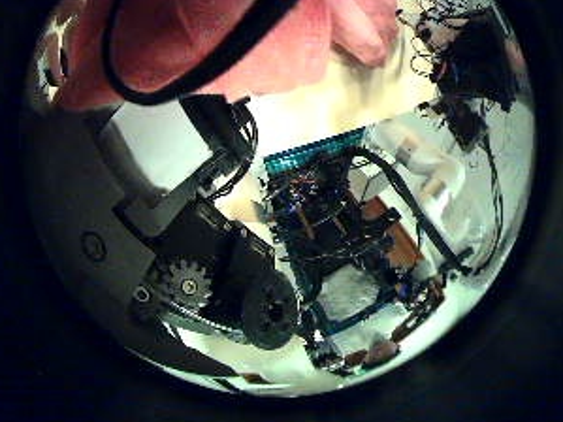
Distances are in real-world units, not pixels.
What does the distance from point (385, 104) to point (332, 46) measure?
227mm

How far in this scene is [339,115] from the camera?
0.233m

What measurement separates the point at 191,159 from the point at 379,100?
1.437 feet

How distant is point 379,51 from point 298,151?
0.279m

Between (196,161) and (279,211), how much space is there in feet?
1.546

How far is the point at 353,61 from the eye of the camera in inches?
5.29

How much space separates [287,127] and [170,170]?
24.8cm

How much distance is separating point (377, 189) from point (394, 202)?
1.298 ft

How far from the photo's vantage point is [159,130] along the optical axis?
0.159 meters

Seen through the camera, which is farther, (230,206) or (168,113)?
(230,206)

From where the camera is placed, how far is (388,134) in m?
0.302

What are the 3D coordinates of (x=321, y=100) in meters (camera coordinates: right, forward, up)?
(0.075, 0.193, 0.184)

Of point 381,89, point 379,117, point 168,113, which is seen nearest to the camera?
point 168,113

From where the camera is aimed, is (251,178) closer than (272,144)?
No

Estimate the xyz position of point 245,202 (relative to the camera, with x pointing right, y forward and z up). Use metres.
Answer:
(-0.061, 0.251, 0.012)

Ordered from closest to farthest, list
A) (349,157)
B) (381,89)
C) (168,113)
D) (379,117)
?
(168,113) < (381,89) < (379,117) < (349,157)

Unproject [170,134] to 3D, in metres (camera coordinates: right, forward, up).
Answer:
(-0.186, 0.172, 0.101)

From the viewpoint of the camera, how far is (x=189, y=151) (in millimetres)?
211

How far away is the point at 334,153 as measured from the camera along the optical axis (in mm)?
392

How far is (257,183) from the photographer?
306mm

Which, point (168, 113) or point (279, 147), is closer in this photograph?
point (168, 113)

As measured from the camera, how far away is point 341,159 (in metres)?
0.425

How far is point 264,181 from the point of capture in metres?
0.389
